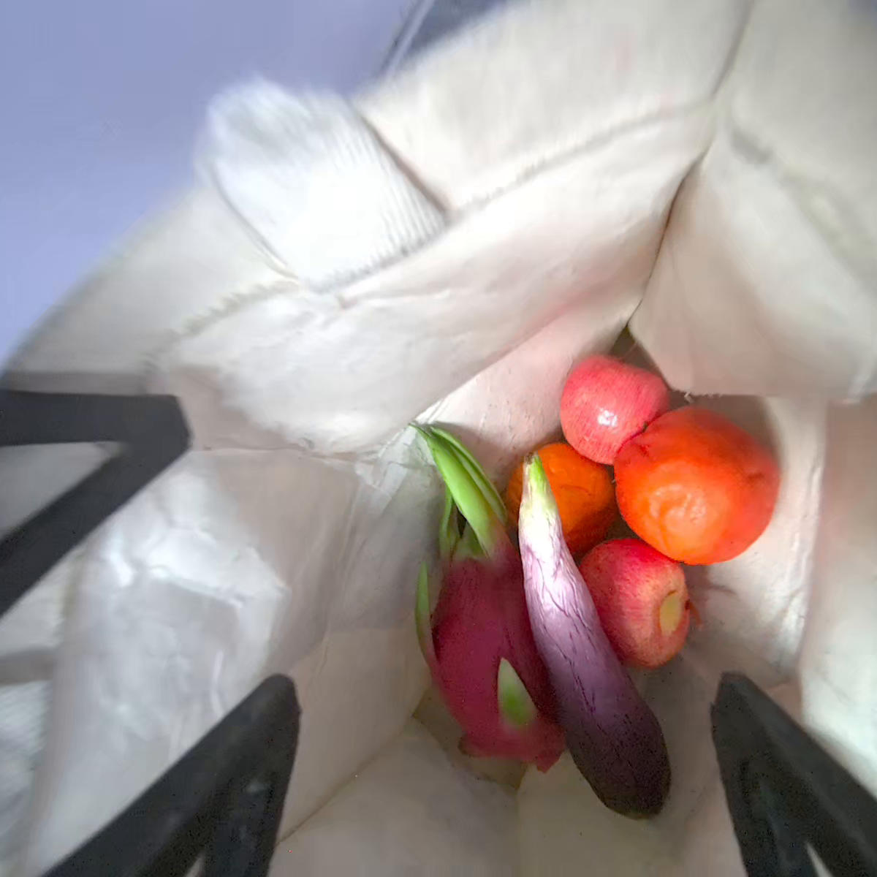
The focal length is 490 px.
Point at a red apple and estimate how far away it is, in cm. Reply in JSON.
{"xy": [611, 406], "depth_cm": 26.2}
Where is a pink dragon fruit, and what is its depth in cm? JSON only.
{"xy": [479, 631], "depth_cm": 25.5}
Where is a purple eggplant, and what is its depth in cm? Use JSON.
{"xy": [585, 667], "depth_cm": 23.2}
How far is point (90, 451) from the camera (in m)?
0.137
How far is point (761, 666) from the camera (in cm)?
23.8
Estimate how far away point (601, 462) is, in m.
0.277
